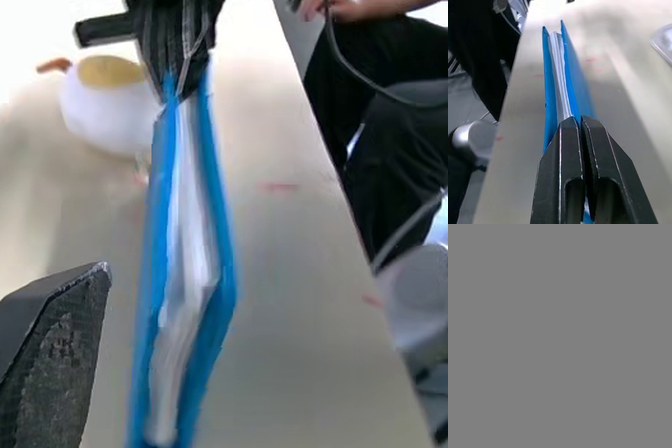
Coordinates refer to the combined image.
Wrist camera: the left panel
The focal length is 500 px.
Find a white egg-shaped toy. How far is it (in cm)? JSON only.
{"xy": [108, 104], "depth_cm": 29.1}
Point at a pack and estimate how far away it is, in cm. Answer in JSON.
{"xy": [183, 266], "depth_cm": 13.7}
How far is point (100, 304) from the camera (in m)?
0.099
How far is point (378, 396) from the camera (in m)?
0.193
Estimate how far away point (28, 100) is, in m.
0.366
